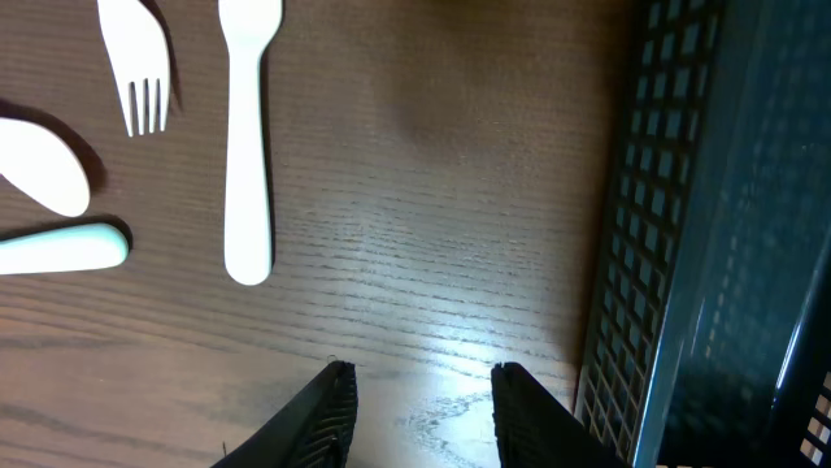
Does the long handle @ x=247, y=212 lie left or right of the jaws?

left

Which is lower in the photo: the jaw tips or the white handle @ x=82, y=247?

the jaw tips

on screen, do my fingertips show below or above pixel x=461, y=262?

below

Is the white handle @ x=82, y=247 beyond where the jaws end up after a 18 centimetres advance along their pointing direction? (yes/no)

no

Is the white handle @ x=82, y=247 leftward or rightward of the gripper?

left

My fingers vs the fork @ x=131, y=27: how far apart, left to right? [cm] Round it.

left by 12

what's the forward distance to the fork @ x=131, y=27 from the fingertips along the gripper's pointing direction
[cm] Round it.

12

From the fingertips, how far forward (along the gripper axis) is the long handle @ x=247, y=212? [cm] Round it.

11

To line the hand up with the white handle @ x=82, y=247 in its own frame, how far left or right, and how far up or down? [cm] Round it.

left by 16, down by 2

